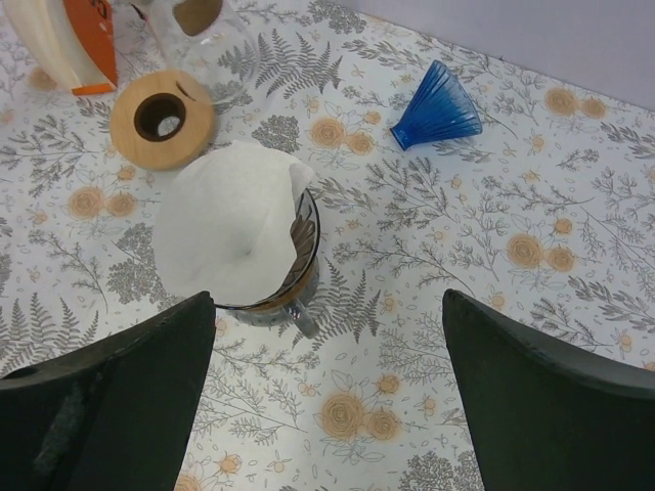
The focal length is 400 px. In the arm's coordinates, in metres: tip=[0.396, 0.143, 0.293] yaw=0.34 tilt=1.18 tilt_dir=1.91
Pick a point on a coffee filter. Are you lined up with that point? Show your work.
Coffee filter: pixel (221, 234)
Spot straight below the gripper: (330, 350)
Gap right in the image ≈ -0.081 m
Gap up in the image ≈ 0.076 m
Image right, in the arm's axes = (cos(yaw), sin(yaw)) = (cos(0.34), sin(0.34)) = (0.943, 0.333)
Image up, in the arm's axes = (-sin(yaw), cos(yaw)) = (-0.333, 0.943)
Move = gap right × image right + gap up × image up = -0.081 × (0.943, 0.333) + 0.076 × (-0.333, 0.943) = (-0.102, 0.045) m
Goal = tip + move = (0.396, 0.143) + (-0.102, 0.045) = (0.294, 0.188) m
Distance to move = √((-0.102)² + 0.045²) = 0.111 m
Lined up (within 0.02 m)? 0.111 ≥ 0.02, so no
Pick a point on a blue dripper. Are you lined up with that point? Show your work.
Blue dripper: pixel (442, 113)
Spot straight below the gripper: (330, 350)
Gap right in the image ≈ 0.120 m
Gap up in the image ≈ 0.238 m
Image right, in the arm's axes = (cos(yaw), sin(yaw)) = (cos(0.34), sin(0.34)) = (0.943, 0.333)
Image up, in the arm's axes = (-sin(yaw), cos(yaw)) = (-0.333, 0.943)
Move = gap right × image right + gap up × image up = 0.120 × (0.943, 0.333) + 0.238 × (-0.333, 0.943) = (0.034, 0.264) m
Goal = tip + move = (0.396, 0.143) + (0.034, 0.264) = (0.430, 0.407) m
Distance to move = √(0.034² + 0.264²) = 0.266 m
Lined up (within 0.02 m)? 0.266 ≥ 0.02, so no
